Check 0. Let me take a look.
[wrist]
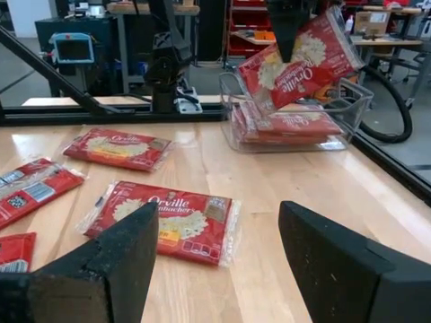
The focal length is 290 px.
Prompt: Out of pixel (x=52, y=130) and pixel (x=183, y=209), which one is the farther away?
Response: Pixel (x=52, y=130)

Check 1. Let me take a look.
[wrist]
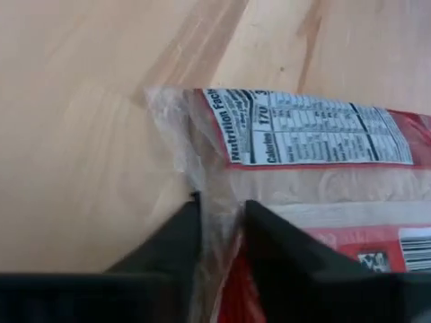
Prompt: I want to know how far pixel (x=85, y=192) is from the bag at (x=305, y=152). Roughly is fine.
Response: About 3 inches

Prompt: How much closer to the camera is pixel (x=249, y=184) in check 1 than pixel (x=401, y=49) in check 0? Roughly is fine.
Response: 134 inches

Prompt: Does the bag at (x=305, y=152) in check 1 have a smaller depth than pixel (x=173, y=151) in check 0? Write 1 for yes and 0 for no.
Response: 1

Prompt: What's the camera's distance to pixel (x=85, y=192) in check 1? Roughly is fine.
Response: About 4 inches

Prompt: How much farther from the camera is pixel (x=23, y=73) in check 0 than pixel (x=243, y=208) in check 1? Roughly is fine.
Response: 130 inches

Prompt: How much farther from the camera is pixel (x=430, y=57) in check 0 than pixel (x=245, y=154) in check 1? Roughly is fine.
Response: 124 inches

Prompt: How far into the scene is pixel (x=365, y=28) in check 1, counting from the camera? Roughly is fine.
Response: About 8 inches

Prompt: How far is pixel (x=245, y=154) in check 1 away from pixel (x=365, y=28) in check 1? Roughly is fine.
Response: About 6 inches

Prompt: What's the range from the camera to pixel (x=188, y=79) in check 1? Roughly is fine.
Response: About 5 inches

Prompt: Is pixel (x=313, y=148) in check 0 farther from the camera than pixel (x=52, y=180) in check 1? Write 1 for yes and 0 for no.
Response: 1

